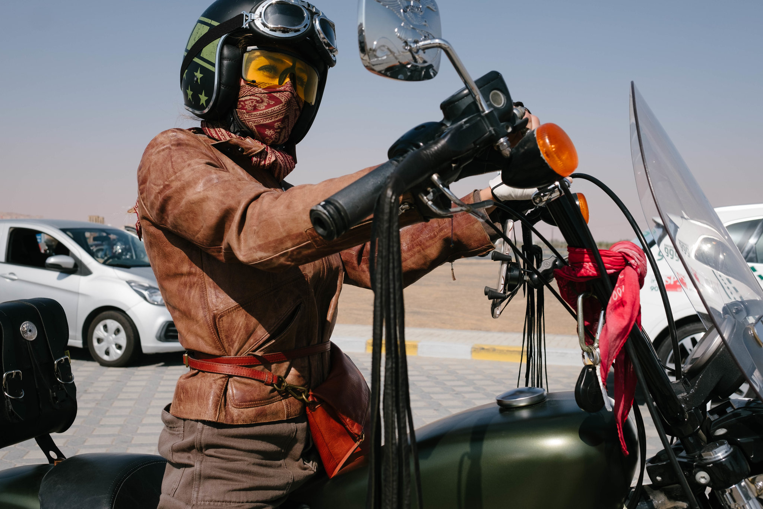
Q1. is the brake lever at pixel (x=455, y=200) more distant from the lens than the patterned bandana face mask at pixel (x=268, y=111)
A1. no

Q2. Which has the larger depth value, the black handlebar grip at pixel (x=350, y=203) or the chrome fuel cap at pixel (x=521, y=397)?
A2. the chrome fuel cap

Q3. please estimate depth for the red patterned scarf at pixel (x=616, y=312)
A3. roughly 120 centimetres

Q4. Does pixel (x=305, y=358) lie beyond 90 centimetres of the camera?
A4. yes

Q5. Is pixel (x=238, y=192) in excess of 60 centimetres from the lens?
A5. yes

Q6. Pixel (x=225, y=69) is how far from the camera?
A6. roughly 162 centimetres

